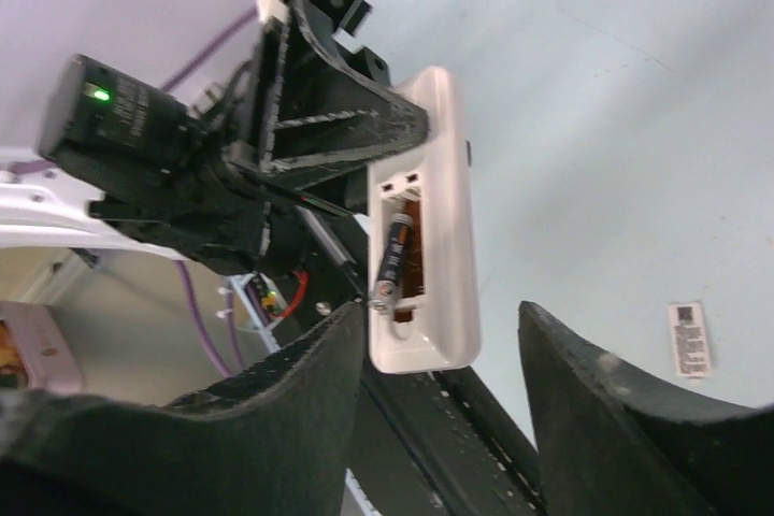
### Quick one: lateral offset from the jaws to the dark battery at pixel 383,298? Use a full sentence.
The off-center distance of the dark battery at pixel 383,298 from the gripper centerline is 0.022m left.

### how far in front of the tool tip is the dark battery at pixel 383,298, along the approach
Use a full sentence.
For the fingertips to be even with the dark battery at pixel 383,298, the arm must advance 0.021m.

